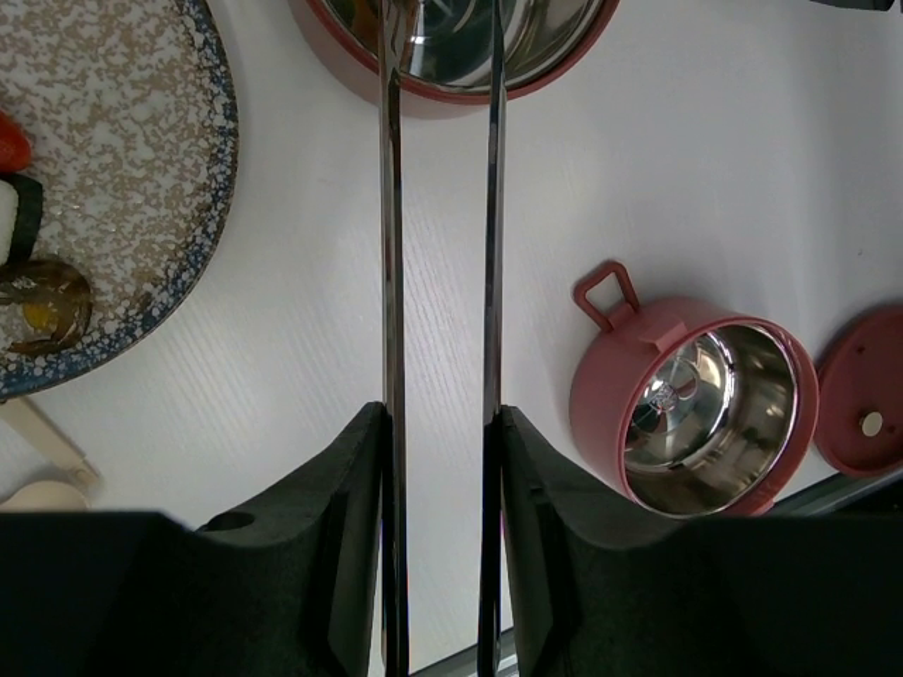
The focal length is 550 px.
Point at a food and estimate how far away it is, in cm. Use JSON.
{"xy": [54, 292], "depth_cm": 27.2}
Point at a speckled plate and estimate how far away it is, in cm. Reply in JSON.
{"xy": [117, 85], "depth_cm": 26.2}
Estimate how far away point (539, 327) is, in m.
0.361
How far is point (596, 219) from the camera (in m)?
0.350
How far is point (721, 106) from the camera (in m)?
0.350
